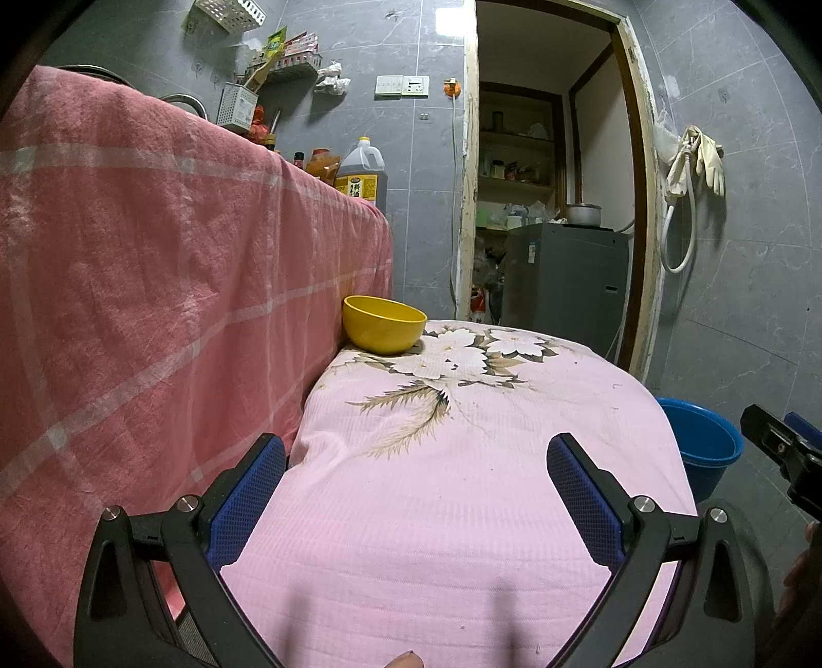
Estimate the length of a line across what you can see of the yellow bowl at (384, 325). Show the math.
Real size ≈ 12.3 cm
Edges: (342, 316), (419, 337)
Size in pixels = √((419 − 342)² + (337 − 316)²) = 80 px
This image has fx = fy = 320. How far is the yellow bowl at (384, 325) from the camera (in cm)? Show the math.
Distance = focal length × real size / size in pixels = 320 × 12.3 / 80 = 49.2 cm
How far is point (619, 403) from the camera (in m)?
0.328
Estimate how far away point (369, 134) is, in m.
0.826
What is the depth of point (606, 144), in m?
1.280
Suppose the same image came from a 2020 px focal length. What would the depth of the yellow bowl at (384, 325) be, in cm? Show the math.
Distance = focal length × real size / size in pixels = 2020 × 12.3 / 80 = 310.6 cm
